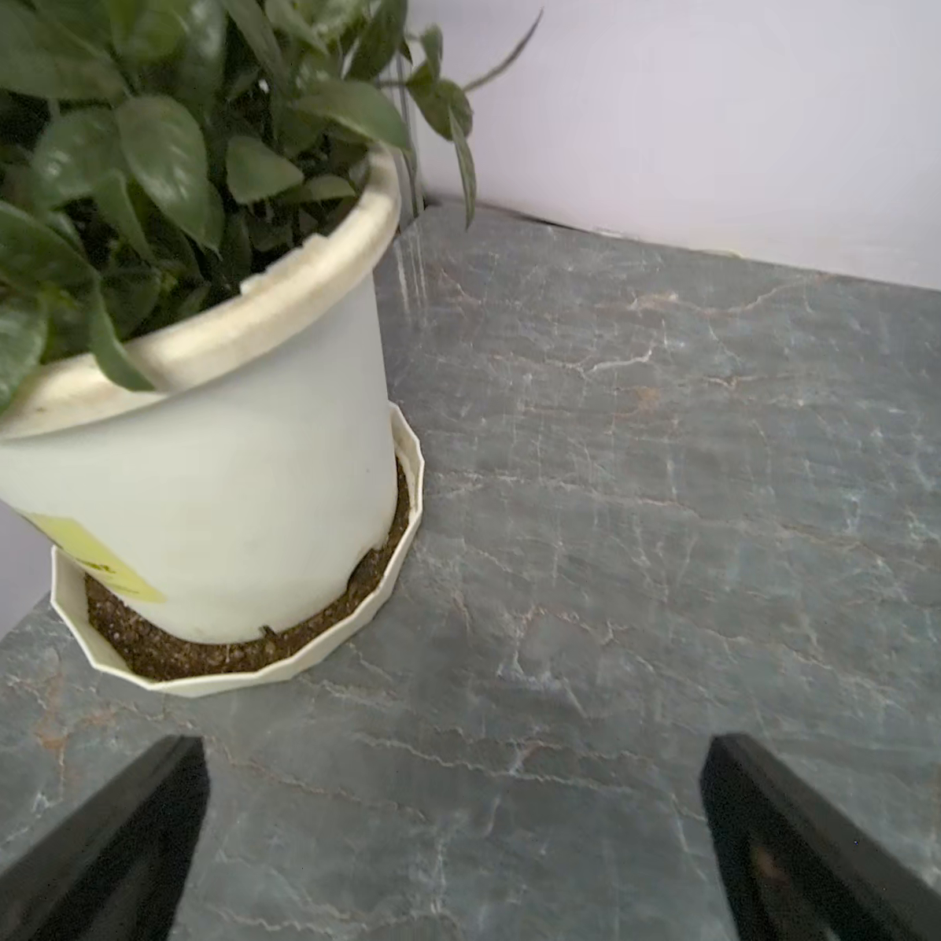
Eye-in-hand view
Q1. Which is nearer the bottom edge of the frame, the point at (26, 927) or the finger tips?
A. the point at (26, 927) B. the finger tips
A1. A

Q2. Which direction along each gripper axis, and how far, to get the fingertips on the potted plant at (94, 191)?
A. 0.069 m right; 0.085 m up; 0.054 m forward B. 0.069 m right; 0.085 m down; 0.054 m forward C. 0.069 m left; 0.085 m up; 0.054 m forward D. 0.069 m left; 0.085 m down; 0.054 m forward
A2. C

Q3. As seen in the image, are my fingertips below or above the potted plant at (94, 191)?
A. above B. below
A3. B

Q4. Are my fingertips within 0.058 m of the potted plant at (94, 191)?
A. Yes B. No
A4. B

